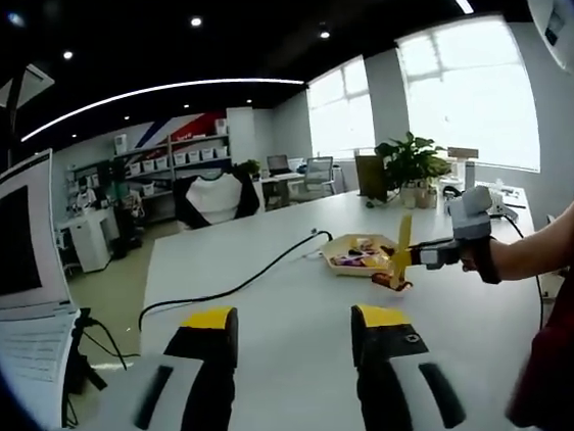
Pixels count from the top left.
Of the point at x=422, y=130 and the packet located at x=393, y=282, the one in front from the camera's view is the packet located at x=393, y=282.
The photo places the point at x=435, y=372 at a depth of four centimetres.
The distance separating the point at x=262, y=141 and the packet located at x=393, y=282 is roughly five hundred thirty centimetres.
Given the point at x=133, y=144 and the point at x=436, y=162, the farther one from the lens is the point at x=133, y=144.
Between the point at x=460, y=122 and the point at x=262, y=141, the one more in the foreground is the point at x=460, y=122.
The estimated distance from the point at x=435, y=372 to the point at x=436, y=162 is one hundred fourteen centimetres.
The range from the camera to the point at x=157, y=210 is four hundred eighteen centimetres.
Between the point at x=157, y=210 and the point at x=133, y=144, the distance is one hundred seventy-three centimetres.
